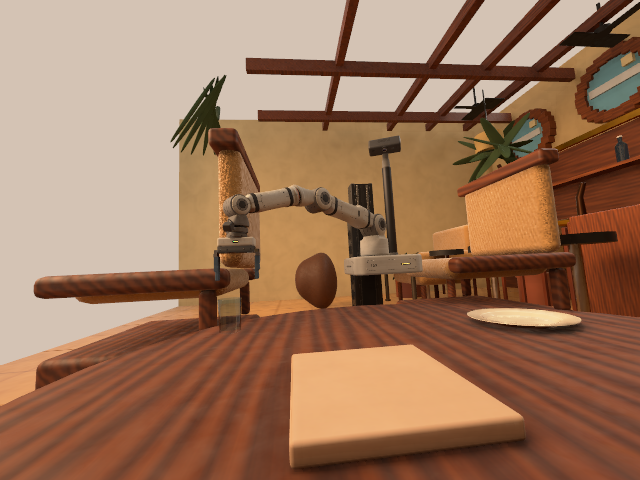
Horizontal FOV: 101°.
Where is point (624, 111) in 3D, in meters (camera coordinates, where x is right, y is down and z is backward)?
(4.622, -1.950, -4.009)

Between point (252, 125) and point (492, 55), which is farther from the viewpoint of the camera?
point (252, 125)

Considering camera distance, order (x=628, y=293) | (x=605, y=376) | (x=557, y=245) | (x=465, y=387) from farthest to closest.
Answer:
(x=628, y=293) → (x=557, y=245) → (x=605, y=376) → (x=465, y=387)

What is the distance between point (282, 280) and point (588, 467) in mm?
5941

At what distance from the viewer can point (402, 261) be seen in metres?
1.264

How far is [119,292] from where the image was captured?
943mm

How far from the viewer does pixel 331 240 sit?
20.453ft

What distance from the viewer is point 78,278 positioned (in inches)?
36.69

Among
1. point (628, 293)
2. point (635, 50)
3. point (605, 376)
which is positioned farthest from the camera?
point (635, 50)

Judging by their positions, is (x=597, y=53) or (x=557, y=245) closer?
(x=557, y=245)

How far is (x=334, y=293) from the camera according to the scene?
14.220 feet

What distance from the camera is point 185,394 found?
40.9 cm

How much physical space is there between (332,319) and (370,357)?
476 mm

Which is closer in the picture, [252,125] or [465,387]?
[465,387]

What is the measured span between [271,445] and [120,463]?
149 mm

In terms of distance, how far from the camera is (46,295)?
916 millimetres

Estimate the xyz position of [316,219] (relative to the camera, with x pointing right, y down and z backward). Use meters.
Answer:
(-0.083, -0.485, -6.252)

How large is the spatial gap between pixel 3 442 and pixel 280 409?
0.321 meters

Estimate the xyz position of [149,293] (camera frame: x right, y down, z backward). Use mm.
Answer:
(-680, 213, -1053)

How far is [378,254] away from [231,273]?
711 millimetres

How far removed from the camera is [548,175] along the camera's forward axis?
1484 millimetres

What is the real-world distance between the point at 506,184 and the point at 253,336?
5.939 ft

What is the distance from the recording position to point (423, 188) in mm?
6601
